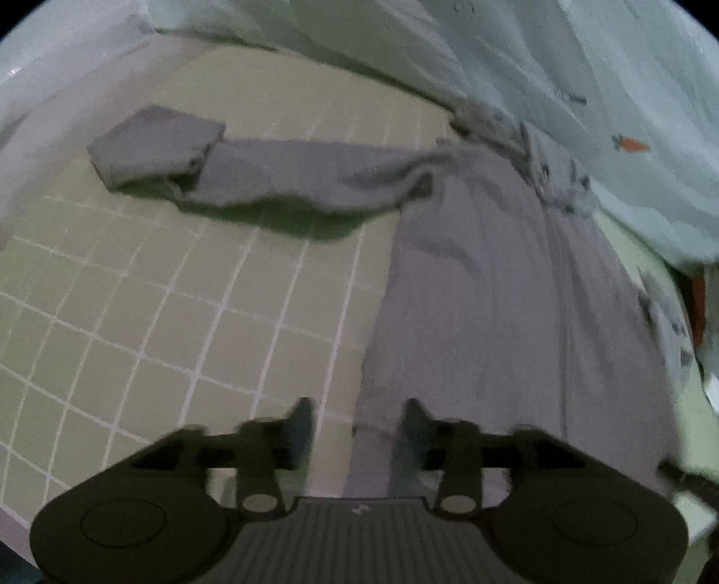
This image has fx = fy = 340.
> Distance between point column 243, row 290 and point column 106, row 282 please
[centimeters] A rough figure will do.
~10 centimeters
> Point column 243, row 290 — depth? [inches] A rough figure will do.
~8 inches
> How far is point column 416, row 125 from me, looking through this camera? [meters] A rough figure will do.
~0.38 meters
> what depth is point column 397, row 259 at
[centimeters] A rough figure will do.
~25 centimeters
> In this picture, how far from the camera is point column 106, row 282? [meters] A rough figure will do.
~0.18 meters
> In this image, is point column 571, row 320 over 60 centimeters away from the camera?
no
